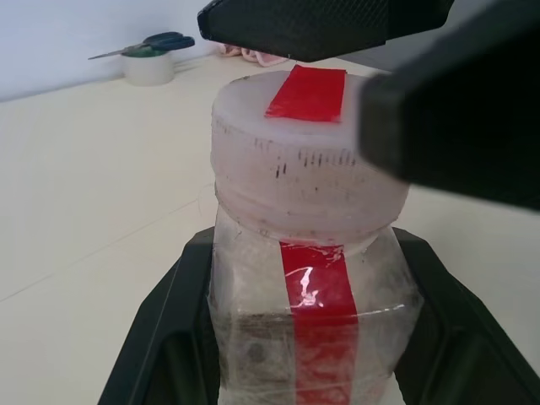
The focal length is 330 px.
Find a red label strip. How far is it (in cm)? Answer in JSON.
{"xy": [323, 308], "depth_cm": 5.7}
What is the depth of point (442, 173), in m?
0.053
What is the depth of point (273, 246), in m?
0.062
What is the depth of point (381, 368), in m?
0.065
